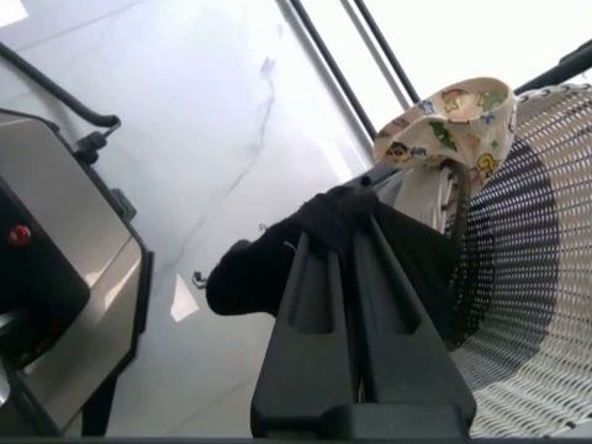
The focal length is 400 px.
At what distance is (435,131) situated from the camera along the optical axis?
1.519 ft

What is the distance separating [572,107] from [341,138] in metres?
0.456

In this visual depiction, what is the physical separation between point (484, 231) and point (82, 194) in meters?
0.742

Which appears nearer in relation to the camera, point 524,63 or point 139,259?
point 139,259

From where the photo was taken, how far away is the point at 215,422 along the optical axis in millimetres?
834

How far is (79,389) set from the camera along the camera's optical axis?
0.560 m

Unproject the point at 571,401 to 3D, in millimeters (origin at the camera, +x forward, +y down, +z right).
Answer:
(512, 236, 363)

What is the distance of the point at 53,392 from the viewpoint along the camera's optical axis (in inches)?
21.36

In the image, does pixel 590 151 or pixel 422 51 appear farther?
pixel 422 51

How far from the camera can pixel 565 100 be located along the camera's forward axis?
569 millimetres

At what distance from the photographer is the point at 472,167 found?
448 millimetres

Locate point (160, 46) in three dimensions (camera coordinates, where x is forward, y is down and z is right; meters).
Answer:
(0.853, -0.375, -0.287)

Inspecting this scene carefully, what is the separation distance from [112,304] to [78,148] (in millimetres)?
240

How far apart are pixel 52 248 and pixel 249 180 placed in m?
0.413

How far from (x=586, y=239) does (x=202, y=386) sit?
0.755 m

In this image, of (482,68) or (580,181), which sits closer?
(580,181)

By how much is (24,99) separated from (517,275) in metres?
1.005

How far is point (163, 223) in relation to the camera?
2.733 ft

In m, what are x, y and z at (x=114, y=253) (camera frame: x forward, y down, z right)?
(0.582, 0.045, -0.262)

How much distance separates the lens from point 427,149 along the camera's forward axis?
47.4cm

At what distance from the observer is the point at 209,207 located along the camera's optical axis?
2.805 feet
